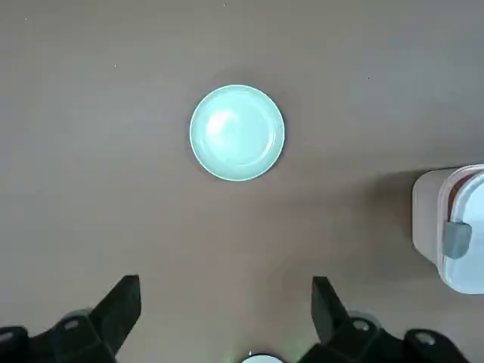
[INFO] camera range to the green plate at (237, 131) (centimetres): 63.4
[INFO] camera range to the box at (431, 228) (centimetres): 56.7
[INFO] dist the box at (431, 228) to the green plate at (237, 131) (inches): 17.1
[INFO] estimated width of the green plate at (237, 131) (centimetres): 19.9
